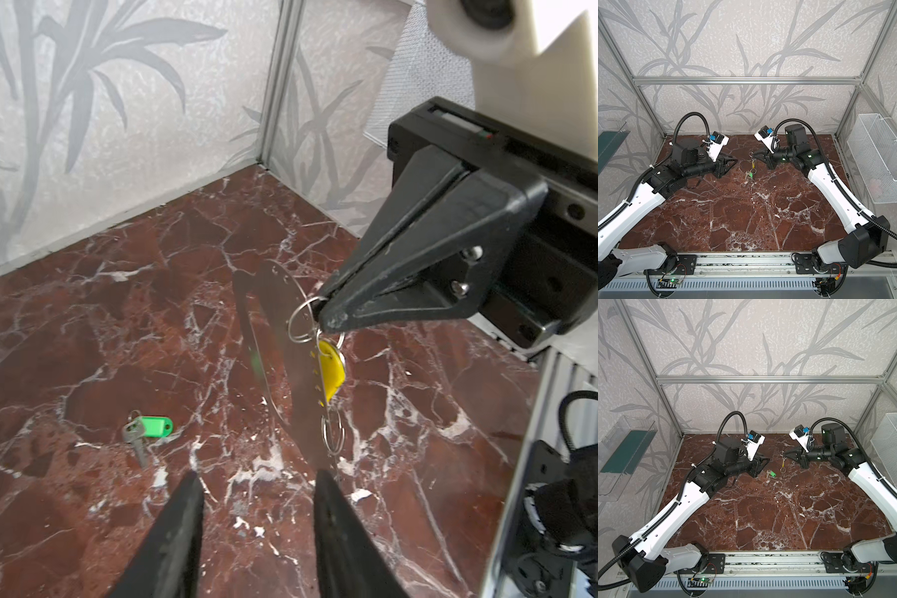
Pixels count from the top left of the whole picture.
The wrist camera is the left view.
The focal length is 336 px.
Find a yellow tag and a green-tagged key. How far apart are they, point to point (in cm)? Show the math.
Yellow tag: at (330, 370), depth ≈ 15.4 cm
Green-tagged key: at (149, 429), depth ≈ 41.0 cm
Gap across the image ≈ 20.4 cm
Depth gap = 41.0 - 15.4 = 25.6 cm
Distance = √(gap across the image² + depth gap²) = √(20.4² + 25.6²) = 32.7 cm
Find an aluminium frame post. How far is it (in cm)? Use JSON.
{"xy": [274, 88], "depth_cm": 75.1}
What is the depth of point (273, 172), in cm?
89.1
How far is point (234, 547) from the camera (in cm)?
36.0
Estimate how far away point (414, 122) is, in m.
0.152
